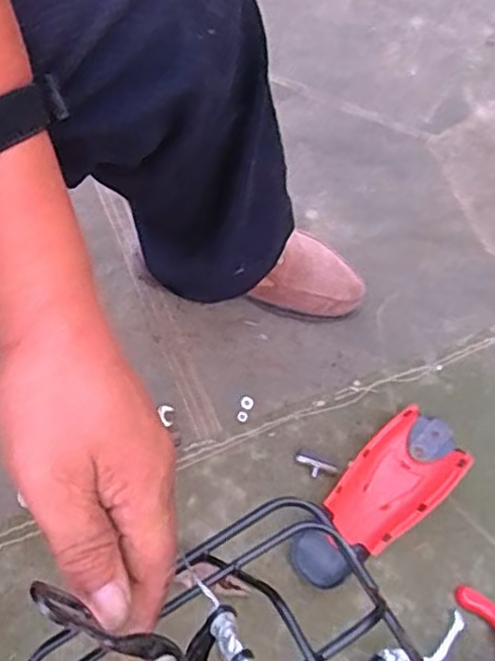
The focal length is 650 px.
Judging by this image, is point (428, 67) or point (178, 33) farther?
point (428, 67)

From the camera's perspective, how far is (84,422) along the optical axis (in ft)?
0.84

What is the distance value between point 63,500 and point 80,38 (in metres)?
0.21

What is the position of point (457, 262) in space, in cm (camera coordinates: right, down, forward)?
(24.0, -8.6, 81.1)

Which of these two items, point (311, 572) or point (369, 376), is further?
point (369, 376)

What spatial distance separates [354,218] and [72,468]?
2.030ft

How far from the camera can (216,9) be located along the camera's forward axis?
316mm

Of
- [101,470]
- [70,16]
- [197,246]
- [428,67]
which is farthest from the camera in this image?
[428,67]

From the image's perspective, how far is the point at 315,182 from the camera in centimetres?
81.1

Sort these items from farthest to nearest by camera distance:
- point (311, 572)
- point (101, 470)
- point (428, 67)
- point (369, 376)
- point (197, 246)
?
point (428, 67) > point (369, 376) > point (311, 572) > point (197, 246) > point (101, 470)

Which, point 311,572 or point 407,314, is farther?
point 407,314

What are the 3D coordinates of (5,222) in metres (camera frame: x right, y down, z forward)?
(-0.100, -0.044, 0.253)

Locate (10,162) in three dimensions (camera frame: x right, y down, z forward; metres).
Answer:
(-0.100, -0.071, 0.255)

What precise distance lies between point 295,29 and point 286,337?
1.443 feet

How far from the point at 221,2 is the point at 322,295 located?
1.432 feet

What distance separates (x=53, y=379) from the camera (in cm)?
25.6

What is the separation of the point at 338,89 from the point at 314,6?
0.475ft

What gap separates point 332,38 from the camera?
0.89m

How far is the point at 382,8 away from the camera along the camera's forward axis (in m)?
0.91

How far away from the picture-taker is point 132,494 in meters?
0.27

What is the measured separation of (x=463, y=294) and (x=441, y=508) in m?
0.24

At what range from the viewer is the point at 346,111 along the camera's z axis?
85.8 centimetres

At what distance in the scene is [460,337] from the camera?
30.64 inches
